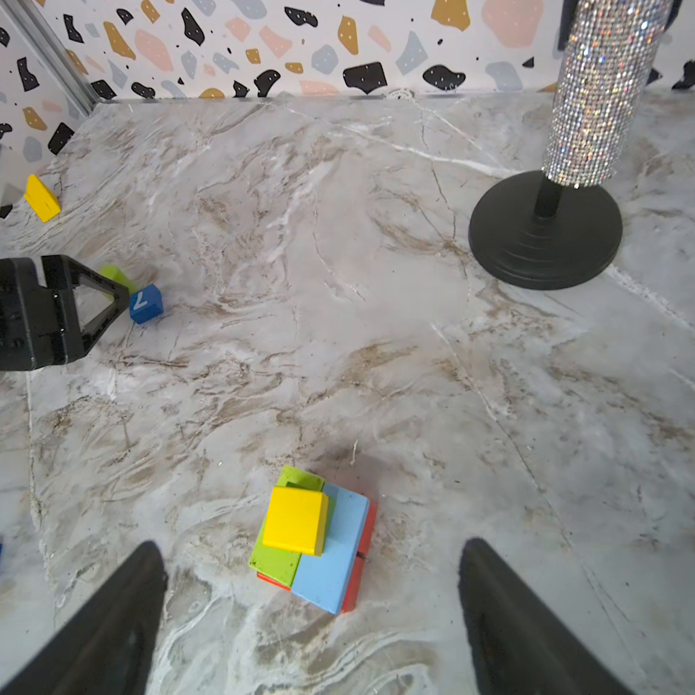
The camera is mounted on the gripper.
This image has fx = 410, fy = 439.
Query: If a waterline drawn on the image rose steadily from its bottom edge, which of the yellow block at <41, 198> or the yellow cube at <298, 507> would it reach first?
Result: the yellow cube
Query: Switching sharp focus from the yellow block at <41, 198> to the yellow cube at <298, 507>, should the focus distance move farther or nearer?
Result: nearer
Query: If a person described the yellow cube at <298, 507> as being to the left of the yellow block at <41, 198> here, did they make an error?
Result: yes
Query: If the yellow cube at <298, 507> were moved to exactly where the yellow block at <41, 198> is, would it look bigger in the photo?
Result: no
Query: Imagine showing someone this image flipped left-to-right; which object would they see farther left, the yellow block at <41, 198> or the yellow cube at <298, 507>?
Result: the yellow cube
